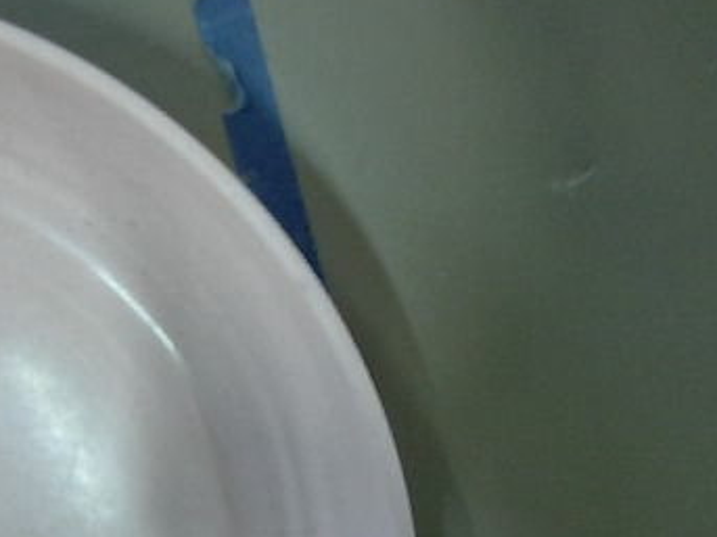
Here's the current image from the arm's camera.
**Question:** What's the range from the camera to the point at (x=325, y=109)? Measure in centimeters. No need to be exact. Tell me briefly.
**Answer:** Somewhere near 17 centimeters.

**Question:** From the camera, how far is the point at (x=316, y=475)? Measure in centimeters. No need to be exact. Tell me briefly.
**Answer:** Close to 17 centimeters.

**Question:** Please give distance of the point at (x=442, y=364) from the point at (x=285, y=293). Measure in centimeters. No need to be exact. Tell me briefly.
**Answer:** That's roughly 4 centimeters.

**Question:** What distance separates the point at (x=325, y=109) from the point at (x=113, y=508)? Measure in centimeters. No need to be exact. Tell me briefly.
**Answer:** Roughly 8 centimeters in a straight line.

**Question:** How much distance separates the camera from the point at (x=285, y=293)? Measure in centimeters. No need to be exact. Tell me briefly.
**Answer:** The point at (x=285, y=293) sits about 15 centimeters away.

**Question:** Depth estimate for the point at (x=632, y=132), please. Measure in centimeters. No need to be exact. Tell me briefly.
**Answer:** Estimated at 17 centimeters.

**Question:** Q: distance between the point at (x=316, y=475) and the point at (x=567, y=72)? Measure in centimeters. No need to be exact. Tell me briefly.
**Answer:** They're about 8 centimeters apart.

**Question:** Compute the depth of the point at (x=113, y=508) in camera coordinates. Measure in centimeters. No need to be exact. Tell me briefly.
**Answer:** I'd say 18 centimeters.

